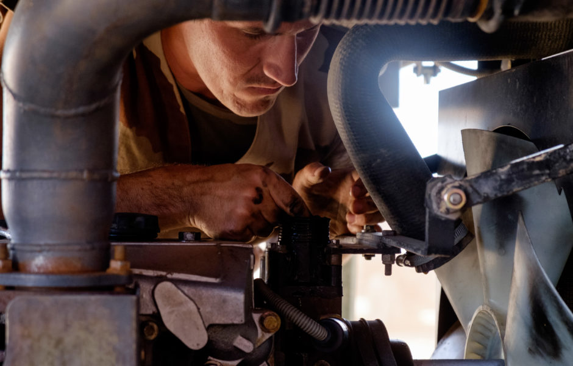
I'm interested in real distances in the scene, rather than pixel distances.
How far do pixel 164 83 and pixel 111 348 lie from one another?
134 cm

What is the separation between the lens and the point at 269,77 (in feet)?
4.82

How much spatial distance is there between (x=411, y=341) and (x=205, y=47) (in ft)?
17.6

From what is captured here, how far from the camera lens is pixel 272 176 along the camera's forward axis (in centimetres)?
127

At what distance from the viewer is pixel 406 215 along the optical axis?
0.98m

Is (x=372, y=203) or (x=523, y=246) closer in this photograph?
(x=523, y=246)

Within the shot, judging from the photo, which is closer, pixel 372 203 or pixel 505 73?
pixel 505 73

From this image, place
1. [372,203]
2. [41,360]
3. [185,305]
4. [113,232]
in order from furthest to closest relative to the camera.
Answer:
[372,203], [113,232], [185,305], [41,360]

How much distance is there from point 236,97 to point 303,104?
56 cm

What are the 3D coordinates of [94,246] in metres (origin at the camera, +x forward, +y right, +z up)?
(0.62, -0.22, -0.07)

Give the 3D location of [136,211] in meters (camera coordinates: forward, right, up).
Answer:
(1.49, -0.40, -0.08)

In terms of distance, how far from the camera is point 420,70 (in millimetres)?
1771

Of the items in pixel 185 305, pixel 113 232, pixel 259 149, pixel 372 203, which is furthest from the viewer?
pixel 259 149

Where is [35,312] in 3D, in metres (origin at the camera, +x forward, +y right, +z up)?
(0.56, -0.25, -0.13)

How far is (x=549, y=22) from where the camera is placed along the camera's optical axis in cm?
97

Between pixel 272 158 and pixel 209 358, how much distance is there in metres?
1.25

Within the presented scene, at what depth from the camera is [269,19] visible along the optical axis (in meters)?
0.57

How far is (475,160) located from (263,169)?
48 cm

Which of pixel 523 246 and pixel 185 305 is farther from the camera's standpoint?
pixel 523 246

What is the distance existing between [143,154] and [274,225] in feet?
2.49

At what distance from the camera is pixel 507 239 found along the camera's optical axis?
0.99 m

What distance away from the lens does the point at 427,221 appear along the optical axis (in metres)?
0.75

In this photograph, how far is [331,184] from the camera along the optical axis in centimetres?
171
